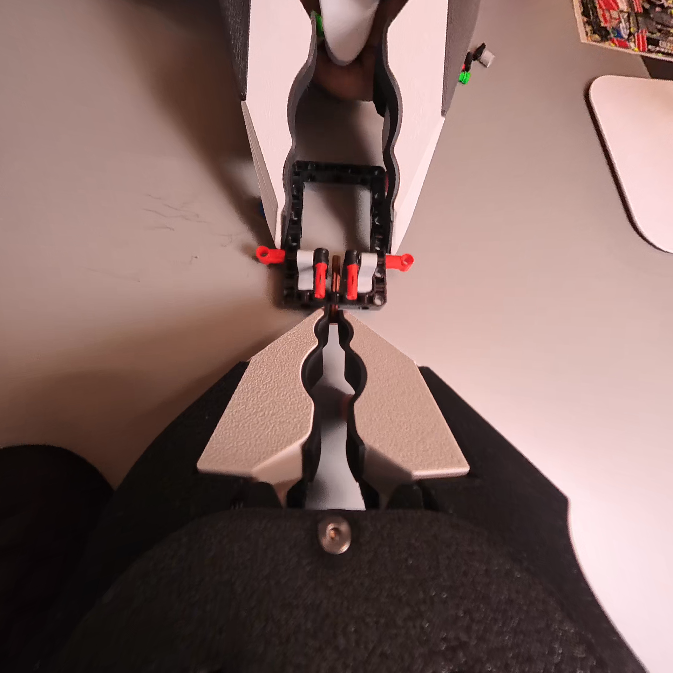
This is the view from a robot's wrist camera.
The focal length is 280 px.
The estimated depth of the surface at (x=105, y=111) from the camera is 17cm.
Judging by eye, the surface at (x=215, y=219) is 17cm from the camera.
Taking depth into account, the surface at (x=291, y=76) and the surface at (x=644, y=657) are 33cm apart.
Measured from the camera, the surface at (x=367, y=155) is 19cm away.
The surface at (x=535, y=12) is more remote from the camera than the surface at (x=644, y=657) by 11cm.
The distance between the camera and the surface at (x=355, y=123) comes out to 20cm.
The distance from the camera to the surface at (x=291, y=76) is 12cm.
The 3D distance between the surface at (x=535, y=12) and the surface at (x=355, y=123) comes to 23cm.
